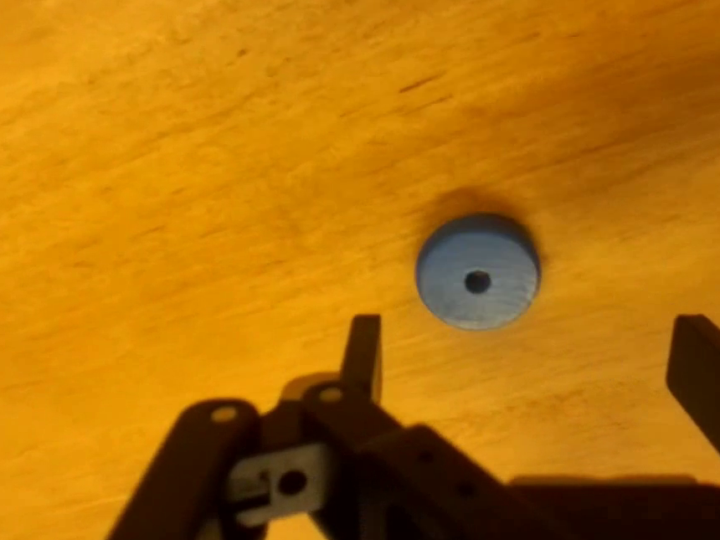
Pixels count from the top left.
The estimated depth of the spot at pixel 127,353 from the camera is 22.4 cm.
Along the camera's viewing axis, the spot at pixel 679,163 is 16.1 cm out.
The spot at pixel 127,353 and the spot at pixel 326,388 are 13.0 cm apart.
The distance between the lens and the spot at pixel 643,425 is 20.7 cm.
Going straight from the spot at pixel 679,163 to the spot at pixel 489,54 covers 6.0 cm.
Measured from the camera, the spot at pixel 489,54 sits behind the spot at pixel 326,388 by 3.8 cm.
In the real scene, the spot at pixel 527,174 and the spot at pixel 643,425 are separated by 10.4 cm, point to point.
